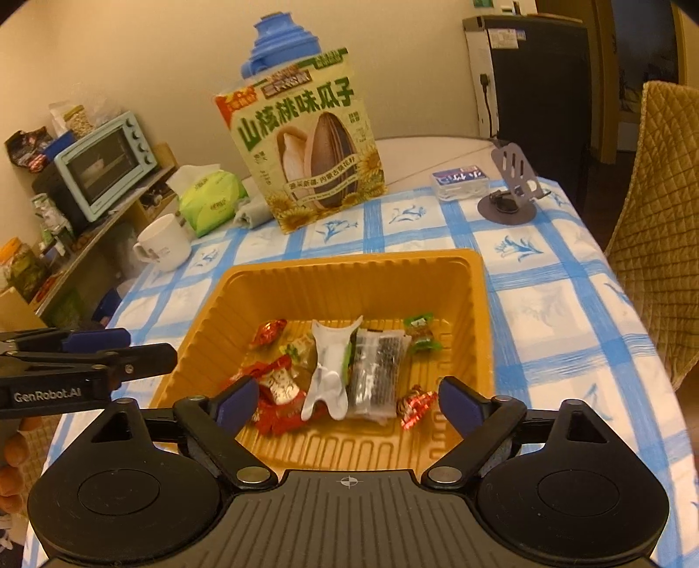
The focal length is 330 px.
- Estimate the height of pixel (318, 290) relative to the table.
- 37 mm.
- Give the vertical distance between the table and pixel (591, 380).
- 0 mm.
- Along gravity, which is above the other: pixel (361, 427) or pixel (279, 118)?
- Pixel (279, 118).
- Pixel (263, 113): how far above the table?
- 195 mm.
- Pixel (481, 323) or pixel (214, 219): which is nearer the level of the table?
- Pixel (214, 219).
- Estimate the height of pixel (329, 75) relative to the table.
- 217 mm.
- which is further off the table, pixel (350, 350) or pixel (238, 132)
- Pixel (238, 132).
